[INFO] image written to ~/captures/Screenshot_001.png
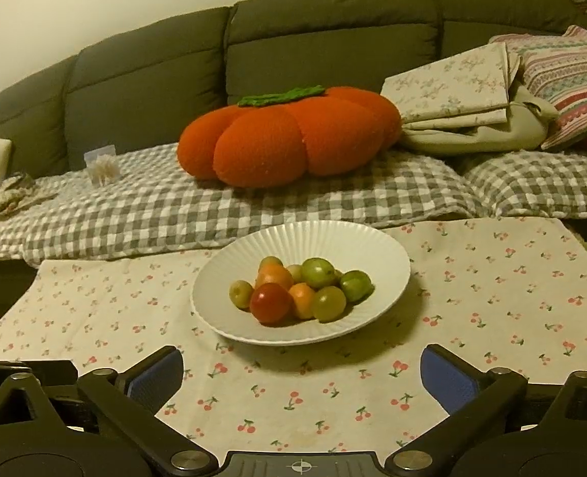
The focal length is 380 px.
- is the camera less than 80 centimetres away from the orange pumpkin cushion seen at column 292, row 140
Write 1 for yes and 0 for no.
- 1
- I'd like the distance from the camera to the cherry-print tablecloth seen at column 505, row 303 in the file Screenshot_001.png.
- around 31.9 centimetres
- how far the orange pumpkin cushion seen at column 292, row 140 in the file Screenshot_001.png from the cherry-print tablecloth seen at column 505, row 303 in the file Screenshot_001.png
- around 32.3 centimetres
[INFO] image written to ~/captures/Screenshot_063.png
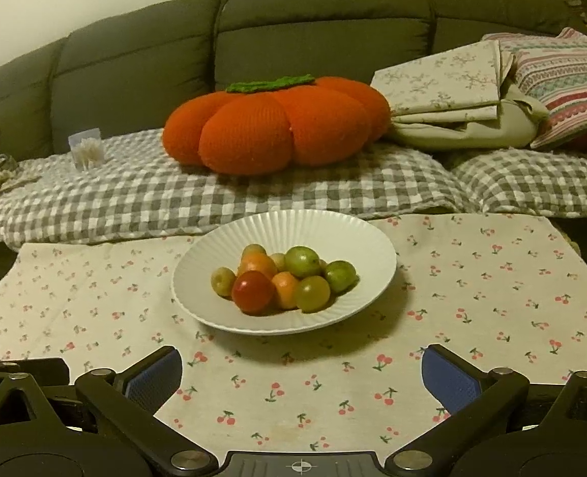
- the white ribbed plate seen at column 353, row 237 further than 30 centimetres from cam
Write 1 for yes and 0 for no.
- 1
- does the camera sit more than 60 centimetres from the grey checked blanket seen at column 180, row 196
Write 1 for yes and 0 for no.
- 0
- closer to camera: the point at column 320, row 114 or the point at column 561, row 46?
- the point at column 320, row 114
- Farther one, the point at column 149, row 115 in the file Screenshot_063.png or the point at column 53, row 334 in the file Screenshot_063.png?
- the point at column 149, row 115 in the file Screenshot_063.png
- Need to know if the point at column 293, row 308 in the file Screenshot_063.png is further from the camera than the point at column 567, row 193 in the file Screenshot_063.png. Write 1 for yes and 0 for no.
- 0
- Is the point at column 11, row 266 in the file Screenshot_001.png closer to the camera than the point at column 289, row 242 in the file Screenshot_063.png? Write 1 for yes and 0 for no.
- 0
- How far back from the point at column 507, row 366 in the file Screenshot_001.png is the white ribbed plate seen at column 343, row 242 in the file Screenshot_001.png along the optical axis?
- around 16.7 centimetres
